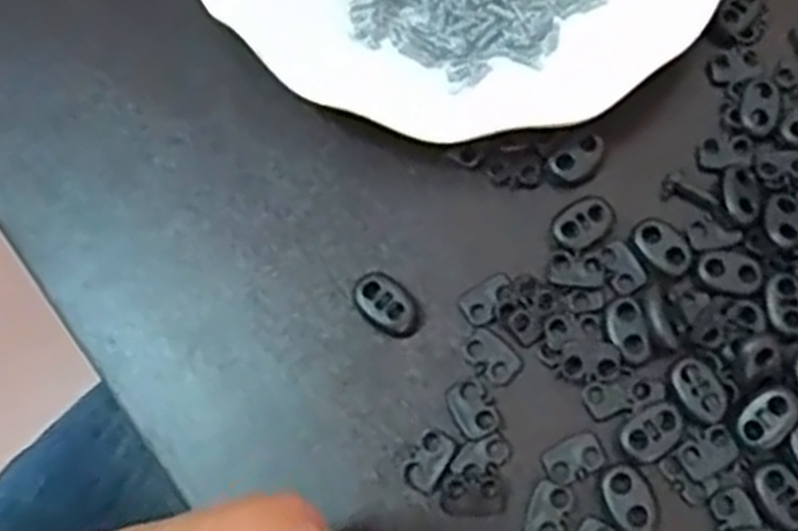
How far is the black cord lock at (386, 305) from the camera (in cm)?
30.8
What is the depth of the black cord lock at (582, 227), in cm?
31.8
